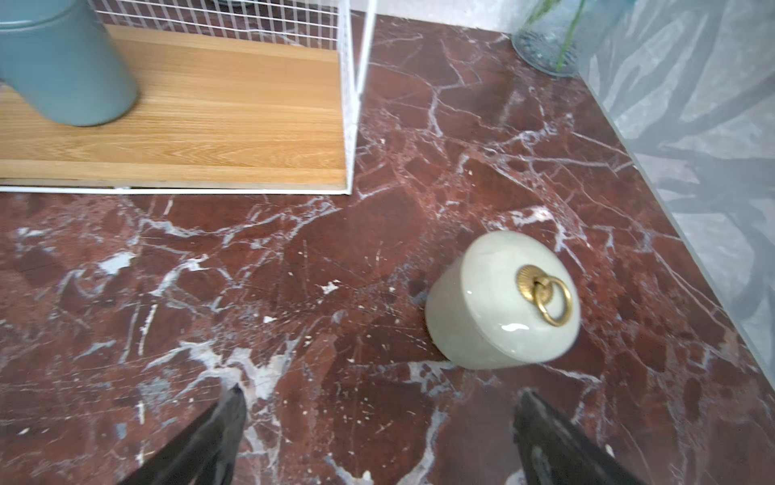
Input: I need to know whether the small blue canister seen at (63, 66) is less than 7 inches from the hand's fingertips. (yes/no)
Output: no
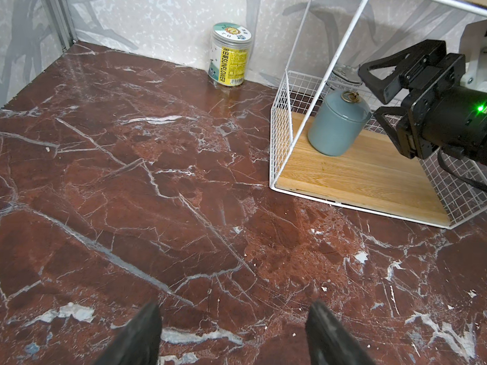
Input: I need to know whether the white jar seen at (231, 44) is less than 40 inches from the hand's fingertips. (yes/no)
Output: yes
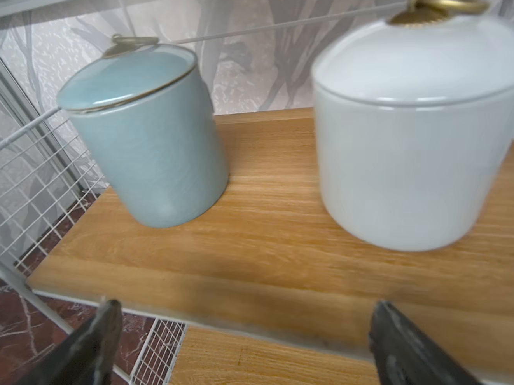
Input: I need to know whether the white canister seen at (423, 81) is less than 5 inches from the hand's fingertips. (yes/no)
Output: yes
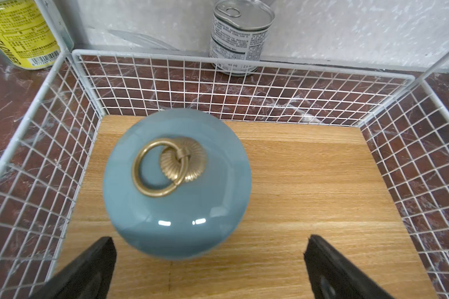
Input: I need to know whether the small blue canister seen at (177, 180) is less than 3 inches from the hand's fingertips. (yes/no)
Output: yes
